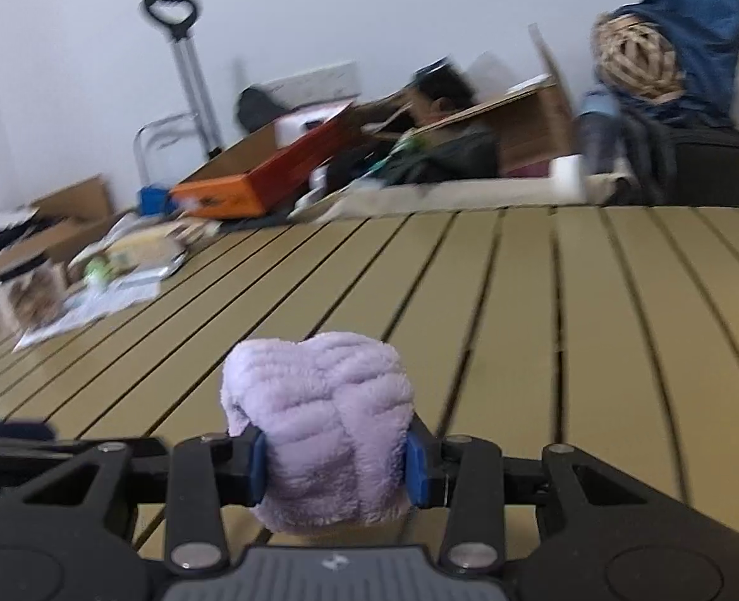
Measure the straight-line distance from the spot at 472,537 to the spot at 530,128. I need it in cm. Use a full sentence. Taking depth into account, the spot at 472,537 and the spot at 530,128 are 70 cm apart.
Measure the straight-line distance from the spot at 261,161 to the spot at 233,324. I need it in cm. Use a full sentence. Taking depth into account, the spot at 261,161 and the spot at 233,324 are 69 cm apart.
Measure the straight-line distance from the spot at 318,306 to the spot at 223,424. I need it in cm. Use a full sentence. Taking depth into account, the spot at 318,306 and the spot at 223,424 are 16 cm apart.
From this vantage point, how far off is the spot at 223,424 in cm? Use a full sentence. The range from the camera to the spot at 223,424 is 27 cm.
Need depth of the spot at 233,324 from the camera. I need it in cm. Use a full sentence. The range from the camera to the spot at 233,324 is 41 cm.
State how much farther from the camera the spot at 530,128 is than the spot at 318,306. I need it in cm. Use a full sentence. In this image, the spot at 530,128 is behind the spot at 318,306 by roughly 25 cm.
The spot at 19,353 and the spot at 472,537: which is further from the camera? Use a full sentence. Comparing the spot at 19,353 with the spot at 472,537, the object at greater depth is the spot at 19,353.
